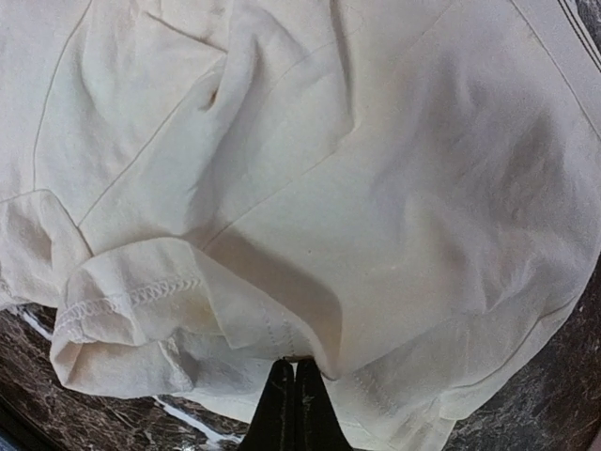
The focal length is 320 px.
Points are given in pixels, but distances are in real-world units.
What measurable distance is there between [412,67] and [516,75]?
40 mm

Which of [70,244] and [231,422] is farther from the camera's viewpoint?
[231,422]

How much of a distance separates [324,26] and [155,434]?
0.572 ft

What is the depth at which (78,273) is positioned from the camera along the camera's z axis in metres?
0.079

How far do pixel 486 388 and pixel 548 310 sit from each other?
0.144 ft

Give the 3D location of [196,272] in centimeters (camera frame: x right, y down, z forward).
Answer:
(-2.6, 1.3, 8.5)

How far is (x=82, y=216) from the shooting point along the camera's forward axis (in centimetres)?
8.3

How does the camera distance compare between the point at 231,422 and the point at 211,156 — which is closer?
the point at 211,156

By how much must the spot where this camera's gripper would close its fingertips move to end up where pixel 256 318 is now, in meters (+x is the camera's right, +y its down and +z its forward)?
(-0.010, -0.027, -0.010)

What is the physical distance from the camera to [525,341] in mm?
107

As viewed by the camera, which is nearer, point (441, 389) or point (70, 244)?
point (70, 244)

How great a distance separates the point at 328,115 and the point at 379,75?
1.9 cm

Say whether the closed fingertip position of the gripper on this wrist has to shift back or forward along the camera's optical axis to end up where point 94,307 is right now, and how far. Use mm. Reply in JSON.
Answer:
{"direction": "back", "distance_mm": 19}

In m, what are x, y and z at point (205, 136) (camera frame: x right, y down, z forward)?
(-0.022, -0.022, 0.076)

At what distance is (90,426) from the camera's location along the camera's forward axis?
11.8 cm

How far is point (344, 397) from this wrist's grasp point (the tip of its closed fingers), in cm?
3.3

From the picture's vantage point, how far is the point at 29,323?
10.0cm

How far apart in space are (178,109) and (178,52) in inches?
0.70

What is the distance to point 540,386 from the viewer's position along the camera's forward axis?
5.41 inches

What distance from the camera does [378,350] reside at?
9.5 cm

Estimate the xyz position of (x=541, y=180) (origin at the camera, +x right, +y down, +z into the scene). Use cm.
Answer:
(9.0, -1.6, 9.1)

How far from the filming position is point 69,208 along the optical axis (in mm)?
82

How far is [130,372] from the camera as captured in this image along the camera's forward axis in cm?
8.2

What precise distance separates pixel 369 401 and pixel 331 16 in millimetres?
137

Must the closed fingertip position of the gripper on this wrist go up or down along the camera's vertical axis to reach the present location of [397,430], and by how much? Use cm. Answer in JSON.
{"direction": "down", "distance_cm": 3.9}
